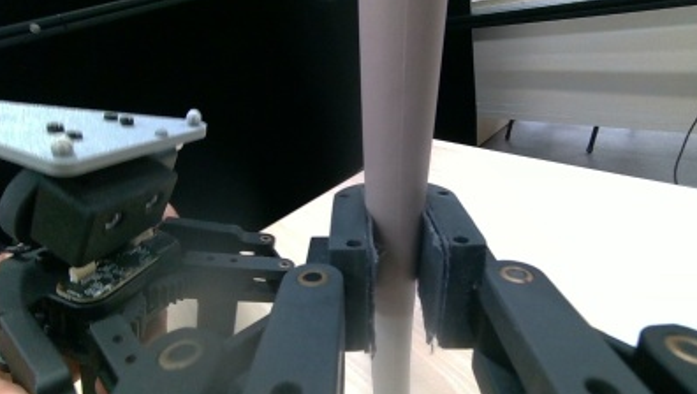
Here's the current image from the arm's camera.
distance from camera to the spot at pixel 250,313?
It's about 40.8 cm away.
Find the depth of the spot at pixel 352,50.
Maybe 156.4 cm.
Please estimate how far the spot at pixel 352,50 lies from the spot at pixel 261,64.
Close to 41.3 cm.
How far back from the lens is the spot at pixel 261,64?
The depth is 134.8 cm.
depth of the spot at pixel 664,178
135.7 cm or so.
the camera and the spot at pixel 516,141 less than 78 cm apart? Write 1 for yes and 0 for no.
0
